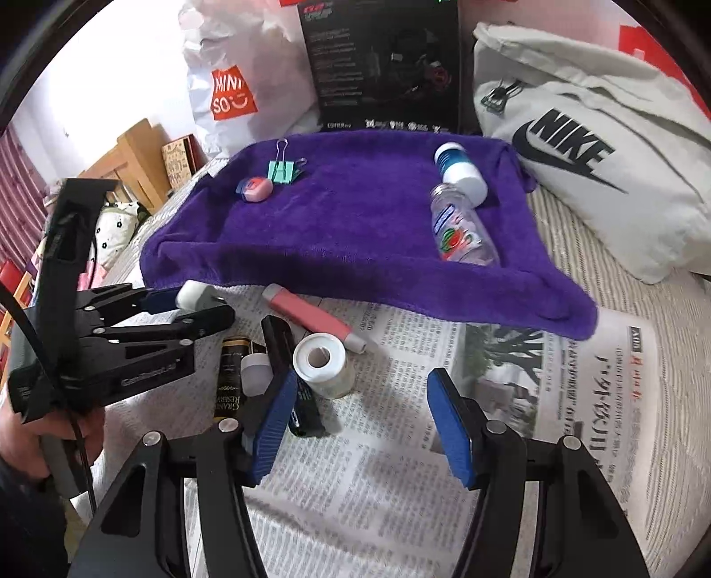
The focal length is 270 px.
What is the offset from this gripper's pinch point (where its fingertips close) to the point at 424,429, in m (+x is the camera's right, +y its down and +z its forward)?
(0.034, 0.034, 0.008)

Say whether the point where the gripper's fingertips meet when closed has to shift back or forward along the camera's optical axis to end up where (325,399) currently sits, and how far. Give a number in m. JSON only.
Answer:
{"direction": "forward", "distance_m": 0.025}

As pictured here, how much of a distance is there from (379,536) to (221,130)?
0.509m

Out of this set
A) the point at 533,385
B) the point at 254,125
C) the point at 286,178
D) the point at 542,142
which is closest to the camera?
the point at 533,385

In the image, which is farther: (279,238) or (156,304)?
(279,238)

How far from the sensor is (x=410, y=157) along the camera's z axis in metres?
0.278

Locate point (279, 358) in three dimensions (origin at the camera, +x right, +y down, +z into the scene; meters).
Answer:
(-0.048, 0.032, 0.152)

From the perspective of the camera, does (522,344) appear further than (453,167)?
No

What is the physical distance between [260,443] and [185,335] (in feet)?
0.350

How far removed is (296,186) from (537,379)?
0.293 meters

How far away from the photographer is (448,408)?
8.8cm

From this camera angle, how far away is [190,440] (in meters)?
0.069

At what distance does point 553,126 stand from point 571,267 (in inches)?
5.70

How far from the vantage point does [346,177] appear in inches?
10.90

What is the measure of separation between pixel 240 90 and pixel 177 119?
0.525 m

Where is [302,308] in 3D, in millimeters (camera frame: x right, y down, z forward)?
(-39, 4, 178)

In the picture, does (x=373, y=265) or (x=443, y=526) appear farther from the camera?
(x=373, y=265)

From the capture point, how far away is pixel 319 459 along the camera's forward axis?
133mm

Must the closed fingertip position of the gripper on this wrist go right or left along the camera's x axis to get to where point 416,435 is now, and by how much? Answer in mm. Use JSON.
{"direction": "right", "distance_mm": 29}

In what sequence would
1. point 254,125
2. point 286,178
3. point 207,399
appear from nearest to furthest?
1. point 207,399
2. point 286,178
3. point 254,125

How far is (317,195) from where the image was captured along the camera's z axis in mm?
264

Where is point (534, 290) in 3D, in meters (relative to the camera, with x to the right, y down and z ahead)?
(0.103, -0.008, 0.140)

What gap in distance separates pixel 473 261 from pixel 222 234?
9.43 inches

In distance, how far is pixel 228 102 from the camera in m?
0.275

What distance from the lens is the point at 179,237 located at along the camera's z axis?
22.2 centimetres

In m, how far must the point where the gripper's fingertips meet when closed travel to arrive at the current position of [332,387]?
0.021

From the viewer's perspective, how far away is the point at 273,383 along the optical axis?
0.328 ft
